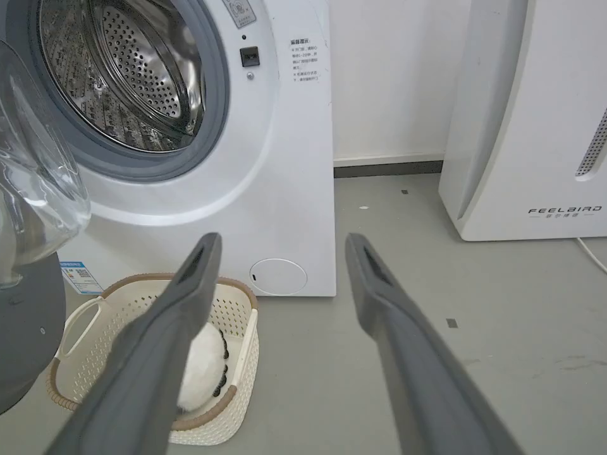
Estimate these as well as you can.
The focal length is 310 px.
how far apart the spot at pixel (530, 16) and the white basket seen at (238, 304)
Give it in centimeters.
around 63.4 centimeters
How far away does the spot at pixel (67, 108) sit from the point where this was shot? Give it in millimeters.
around 491 millimeters
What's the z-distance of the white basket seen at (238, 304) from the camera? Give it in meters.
around 0.546 meters
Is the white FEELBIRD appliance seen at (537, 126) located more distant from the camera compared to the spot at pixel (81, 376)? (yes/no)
yes
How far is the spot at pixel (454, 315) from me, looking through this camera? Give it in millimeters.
around 625 millimeters
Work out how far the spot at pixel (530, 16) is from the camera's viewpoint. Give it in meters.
around 0.460 meters
